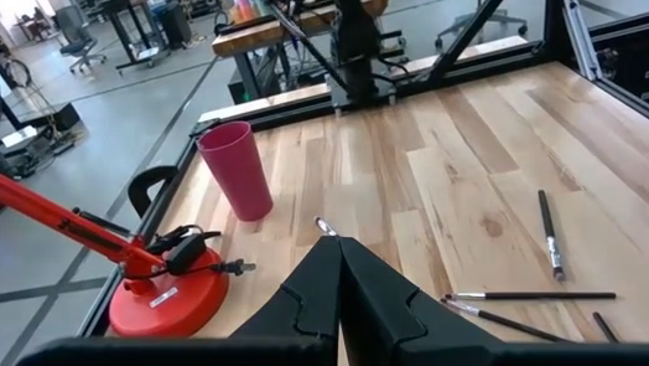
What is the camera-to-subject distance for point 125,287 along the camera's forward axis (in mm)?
467

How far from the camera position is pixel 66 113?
370.9 centimetres

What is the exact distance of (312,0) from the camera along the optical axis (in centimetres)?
166.3

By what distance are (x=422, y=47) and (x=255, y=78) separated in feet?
5.416

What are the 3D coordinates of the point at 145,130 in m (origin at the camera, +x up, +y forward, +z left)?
(0.447, 3.373, 1.541)

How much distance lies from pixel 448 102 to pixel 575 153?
25.1 centimetres

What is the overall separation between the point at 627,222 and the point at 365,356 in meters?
0.467

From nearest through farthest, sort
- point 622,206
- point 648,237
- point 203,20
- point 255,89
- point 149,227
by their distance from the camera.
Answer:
point 648,237 < point 622,206 < point 149,227 < point 255,89 < point 203,20

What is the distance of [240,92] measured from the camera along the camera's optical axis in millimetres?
2326

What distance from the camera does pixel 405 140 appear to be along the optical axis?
2.196 feet

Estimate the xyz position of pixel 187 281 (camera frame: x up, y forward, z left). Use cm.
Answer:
(-11.8, 47.1, 16.5)

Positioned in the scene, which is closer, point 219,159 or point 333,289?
point 333,289

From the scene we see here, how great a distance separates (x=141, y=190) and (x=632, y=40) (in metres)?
0.909

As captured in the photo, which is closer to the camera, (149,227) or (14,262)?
(149,227)

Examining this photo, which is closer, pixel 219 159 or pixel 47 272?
pixel 219 159

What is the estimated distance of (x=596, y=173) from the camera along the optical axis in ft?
1.641

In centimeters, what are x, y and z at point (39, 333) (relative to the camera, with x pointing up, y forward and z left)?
(-67.6, 170.8, 128.9)

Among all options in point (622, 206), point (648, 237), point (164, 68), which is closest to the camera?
point (648, 237)

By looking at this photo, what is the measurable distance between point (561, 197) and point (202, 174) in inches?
22.67

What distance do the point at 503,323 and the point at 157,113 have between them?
378.3 centimetres

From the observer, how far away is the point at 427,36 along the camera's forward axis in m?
3.232

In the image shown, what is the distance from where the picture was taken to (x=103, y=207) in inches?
97.13

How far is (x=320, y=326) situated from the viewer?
0.061 m
